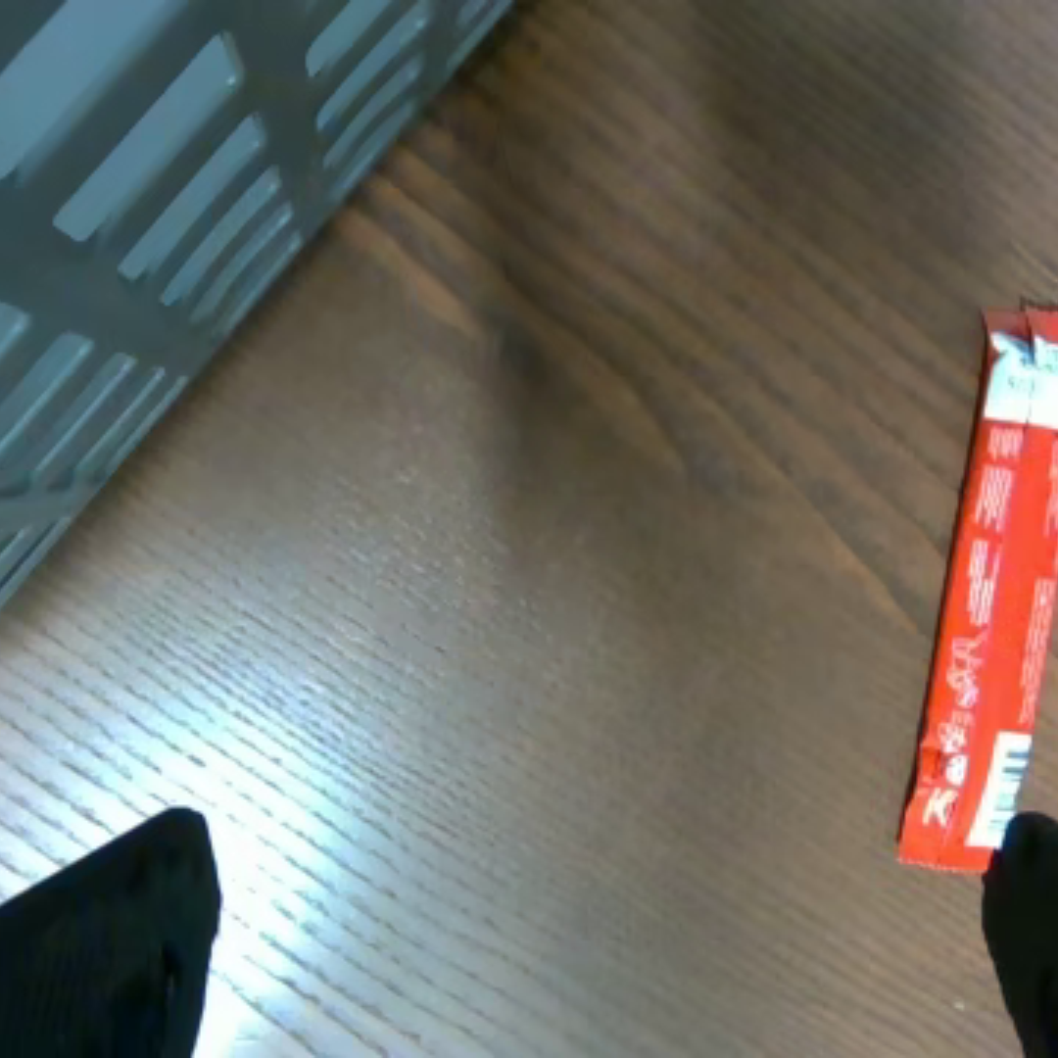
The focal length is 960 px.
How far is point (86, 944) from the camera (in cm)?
7.5
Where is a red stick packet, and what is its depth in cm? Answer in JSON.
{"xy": [1041, 339], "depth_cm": 26.3}
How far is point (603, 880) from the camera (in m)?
0.253
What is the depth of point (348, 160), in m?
0.215
